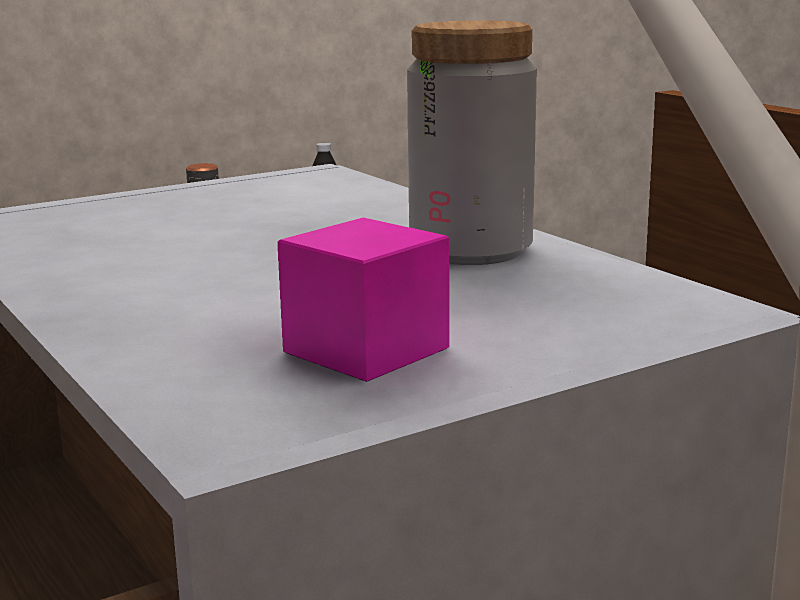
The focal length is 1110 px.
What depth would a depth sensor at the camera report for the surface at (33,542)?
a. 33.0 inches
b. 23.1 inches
b

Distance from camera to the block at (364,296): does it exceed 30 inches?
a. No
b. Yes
a

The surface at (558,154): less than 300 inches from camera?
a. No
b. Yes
b

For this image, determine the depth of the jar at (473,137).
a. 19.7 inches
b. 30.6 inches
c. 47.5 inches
a

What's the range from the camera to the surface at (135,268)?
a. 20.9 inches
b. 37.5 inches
a

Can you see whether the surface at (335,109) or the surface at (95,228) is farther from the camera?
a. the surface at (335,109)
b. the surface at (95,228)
a

